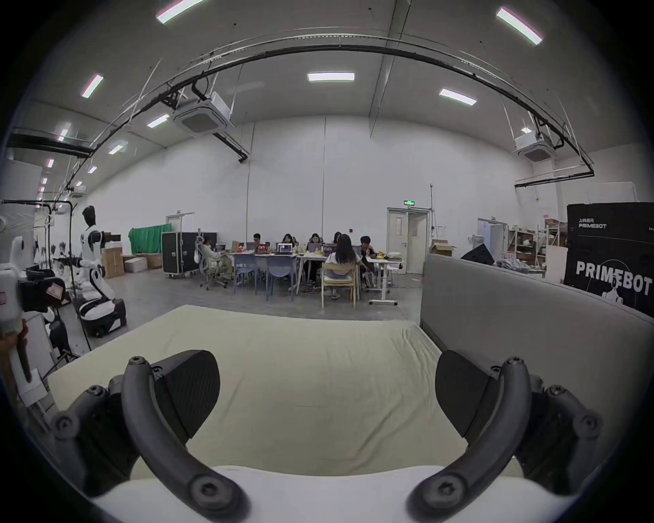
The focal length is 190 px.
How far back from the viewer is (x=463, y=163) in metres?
5.640

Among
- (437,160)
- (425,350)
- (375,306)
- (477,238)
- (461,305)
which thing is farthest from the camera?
(437,160)

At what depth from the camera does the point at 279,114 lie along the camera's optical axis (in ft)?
18.082

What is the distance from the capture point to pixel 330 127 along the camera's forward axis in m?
5.771

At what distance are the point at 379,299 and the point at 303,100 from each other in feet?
20.611

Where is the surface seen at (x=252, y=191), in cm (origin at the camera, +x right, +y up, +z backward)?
(-258.8, 244.6, -618.8)

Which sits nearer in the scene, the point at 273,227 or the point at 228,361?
the point at 228,361

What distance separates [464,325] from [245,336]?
122.3 cm

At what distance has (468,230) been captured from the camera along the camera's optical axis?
5976 mm

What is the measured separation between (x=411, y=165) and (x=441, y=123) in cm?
235.0

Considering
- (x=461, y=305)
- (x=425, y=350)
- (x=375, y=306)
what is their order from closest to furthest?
(x=461, y=305), (x=425, y=350), (x=375, y=306)

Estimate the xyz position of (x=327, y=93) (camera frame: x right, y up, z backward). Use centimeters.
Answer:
(0.2, 513.4, -446.0)

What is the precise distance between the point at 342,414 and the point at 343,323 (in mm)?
825

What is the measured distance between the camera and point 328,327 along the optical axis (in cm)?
128.9

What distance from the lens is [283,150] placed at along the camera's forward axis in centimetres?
595.8

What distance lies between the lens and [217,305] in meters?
2.919

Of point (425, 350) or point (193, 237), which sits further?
point (193, 237)

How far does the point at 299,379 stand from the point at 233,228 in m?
6.722

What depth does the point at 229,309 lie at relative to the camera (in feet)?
9.112

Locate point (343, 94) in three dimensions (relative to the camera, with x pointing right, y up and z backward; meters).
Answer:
(0.512, 5.133, -4.474)

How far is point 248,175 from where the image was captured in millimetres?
6121

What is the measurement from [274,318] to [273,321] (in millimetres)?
57

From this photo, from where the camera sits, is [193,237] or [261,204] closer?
[193,237]
